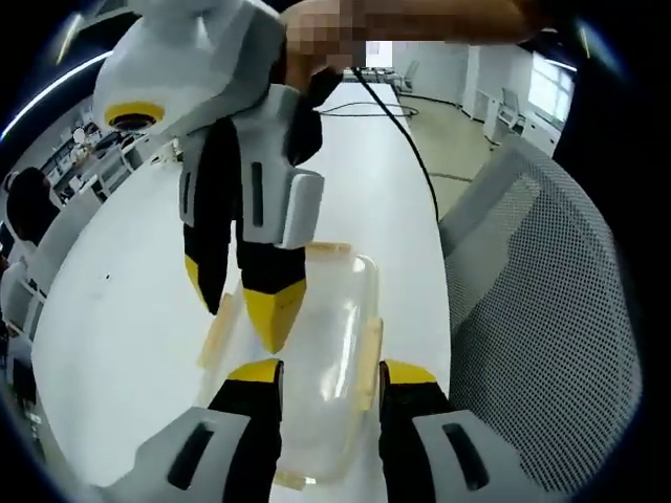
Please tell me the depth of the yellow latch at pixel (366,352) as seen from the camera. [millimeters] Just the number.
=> 131
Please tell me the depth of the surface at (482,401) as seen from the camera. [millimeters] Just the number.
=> 142
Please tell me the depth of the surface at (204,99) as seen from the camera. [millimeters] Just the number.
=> 51
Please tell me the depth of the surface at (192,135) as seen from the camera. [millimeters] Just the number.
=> 94
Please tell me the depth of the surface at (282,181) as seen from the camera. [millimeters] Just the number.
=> 76
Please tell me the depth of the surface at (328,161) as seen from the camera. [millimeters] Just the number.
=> 417
